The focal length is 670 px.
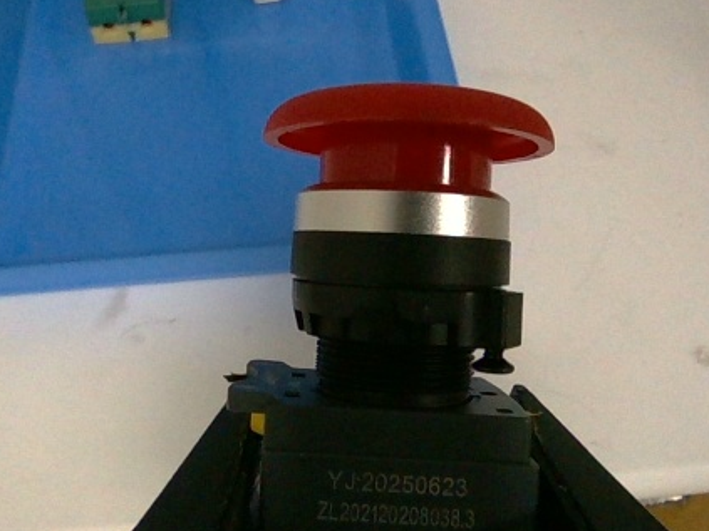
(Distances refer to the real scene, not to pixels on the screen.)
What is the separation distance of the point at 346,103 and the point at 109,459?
24.6 cm

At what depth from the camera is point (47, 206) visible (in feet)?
1.09

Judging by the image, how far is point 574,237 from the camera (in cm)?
33.7

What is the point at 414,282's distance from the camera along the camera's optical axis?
79 mm

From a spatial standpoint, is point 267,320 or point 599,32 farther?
point 599,32

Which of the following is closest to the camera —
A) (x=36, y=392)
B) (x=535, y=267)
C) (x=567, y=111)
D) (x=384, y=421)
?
(x=384, y=421)

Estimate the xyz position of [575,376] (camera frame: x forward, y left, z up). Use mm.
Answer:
(305, -98, -49)

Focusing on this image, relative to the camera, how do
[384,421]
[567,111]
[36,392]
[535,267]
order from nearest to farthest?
[384,421] < [36,392] < [535,267] < [567,111]

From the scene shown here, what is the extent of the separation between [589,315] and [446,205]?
0.26 metres

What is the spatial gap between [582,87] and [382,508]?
35.6 cm

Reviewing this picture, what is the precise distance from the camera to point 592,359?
0.31 m

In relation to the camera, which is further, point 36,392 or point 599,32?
point 599,32

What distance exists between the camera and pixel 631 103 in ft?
1.24

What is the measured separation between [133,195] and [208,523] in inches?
11.50

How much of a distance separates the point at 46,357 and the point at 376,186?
264mm

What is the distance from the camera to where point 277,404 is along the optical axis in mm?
76

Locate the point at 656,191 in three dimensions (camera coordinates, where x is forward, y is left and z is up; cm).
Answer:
(35.2, -15.5, 3.8)

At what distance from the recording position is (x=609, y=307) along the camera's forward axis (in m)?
0.32

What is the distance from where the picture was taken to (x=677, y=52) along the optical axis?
1.305 feet

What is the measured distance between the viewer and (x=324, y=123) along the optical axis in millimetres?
79

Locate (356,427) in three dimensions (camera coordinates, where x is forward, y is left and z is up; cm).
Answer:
(7.5, 0.0, -1.8)

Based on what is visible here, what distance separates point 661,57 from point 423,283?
0.38m

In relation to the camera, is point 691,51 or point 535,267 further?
point 691,51
